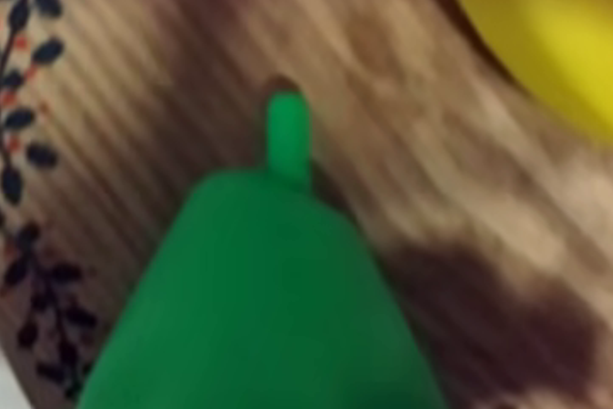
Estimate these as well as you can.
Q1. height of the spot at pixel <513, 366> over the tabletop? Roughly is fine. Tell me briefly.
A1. Its height is 0 centimeters.

